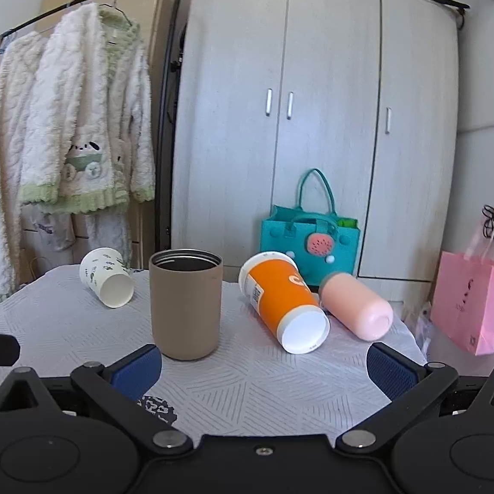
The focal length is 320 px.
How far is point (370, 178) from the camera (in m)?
1.051
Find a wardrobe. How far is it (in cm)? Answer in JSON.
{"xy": [301, 125], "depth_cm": 99.3}
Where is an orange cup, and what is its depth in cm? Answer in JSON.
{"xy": [280, 301], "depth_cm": 35.8}
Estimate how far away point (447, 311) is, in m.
0.922
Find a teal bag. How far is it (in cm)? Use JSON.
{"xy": [308, 243], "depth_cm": 90.9}
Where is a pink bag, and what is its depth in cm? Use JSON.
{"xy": [467, 301], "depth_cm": 82.3}
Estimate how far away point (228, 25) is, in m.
0.858
